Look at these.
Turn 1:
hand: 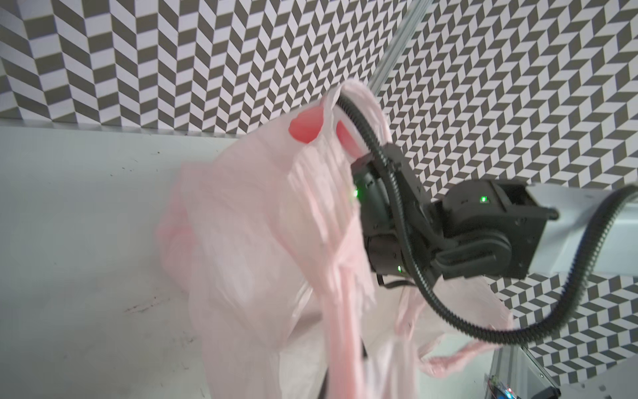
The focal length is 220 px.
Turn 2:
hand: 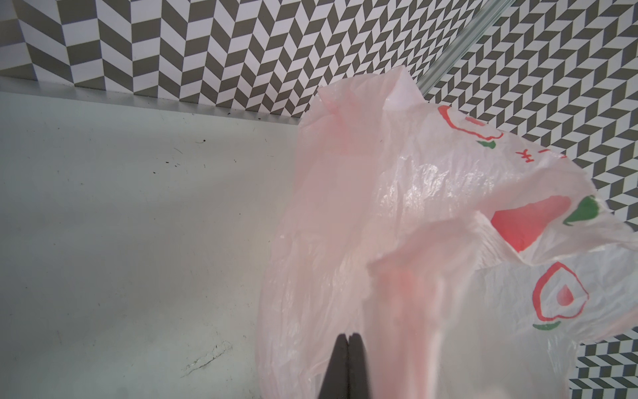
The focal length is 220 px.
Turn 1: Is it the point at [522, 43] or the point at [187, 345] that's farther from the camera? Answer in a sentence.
Between the point at [522, 43] and the point at [187, 345], the more distant from the lens is the point at [522, 43].
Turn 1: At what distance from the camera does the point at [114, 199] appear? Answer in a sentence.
The range from the camera to the point at [114, 199] is 12 in.
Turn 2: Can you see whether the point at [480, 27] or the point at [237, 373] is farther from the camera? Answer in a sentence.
Checking the point at [480, 27] against the point at [237, 373], the farther from the camera turns out to be the point at [480, 27].
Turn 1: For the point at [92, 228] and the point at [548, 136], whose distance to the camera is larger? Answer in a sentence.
Comparing how far the point at [92, 228] and the point at [548, 136] are from the camera, the farther is the point at [548, 136].
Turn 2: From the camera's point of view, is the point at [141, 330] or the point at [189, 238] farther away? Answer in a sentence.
Between the point at [189, 238] and the point at [141, 330], the object deeper in the scene is the point at [189, 238].
